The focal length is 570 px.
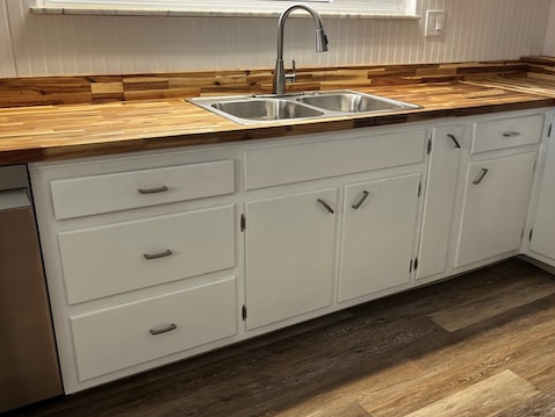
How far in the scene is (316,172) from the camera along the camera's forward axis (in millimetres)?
2032

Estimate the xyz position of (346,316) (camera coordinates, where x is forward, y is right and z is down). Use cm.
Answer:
(244, 30, 46)

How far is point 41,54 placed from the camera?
205cm

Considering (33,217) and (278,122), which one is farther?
(278,122)

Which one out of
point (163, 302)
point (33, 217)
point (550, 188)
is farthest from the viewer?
point (550, 188)

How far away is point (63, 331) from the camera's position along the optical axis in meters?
1.75

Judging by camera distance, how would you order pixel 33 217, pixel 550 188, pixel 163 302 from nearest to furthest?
1. pixel 33 217
2. pixel 163 302
3. pixel 550 188

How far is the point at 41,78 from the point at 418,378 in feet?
5.61

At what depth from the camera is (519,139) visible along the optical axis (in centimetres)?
257

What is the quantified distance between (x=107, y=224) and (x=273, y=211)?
553mm

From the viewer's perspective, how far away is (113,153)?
1655 millimetres

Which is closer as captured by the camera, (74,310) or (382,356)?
(74,310)

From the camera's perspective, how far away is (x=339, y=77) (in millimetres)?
2652

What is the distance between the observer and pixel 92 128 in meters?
1.78

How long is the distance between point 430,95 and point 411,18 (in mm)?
461

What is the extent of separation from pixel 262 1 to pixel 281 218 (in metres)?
1.05

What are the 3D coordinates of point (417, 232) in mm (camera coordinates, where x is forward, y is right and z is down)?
(2405, 593, 104)

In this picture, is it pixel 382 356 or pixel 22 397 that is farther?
pixel 382 356

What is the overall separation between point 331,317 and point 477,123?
1023 millimetres

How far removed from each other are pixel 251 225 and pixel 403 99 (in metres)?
0.97

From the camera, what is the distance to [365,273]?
7.58 ft

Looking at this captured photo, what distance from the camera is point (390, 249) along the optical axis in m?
2.34

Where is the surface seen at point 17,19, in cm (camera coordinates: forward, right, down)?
(199, -87, -63)
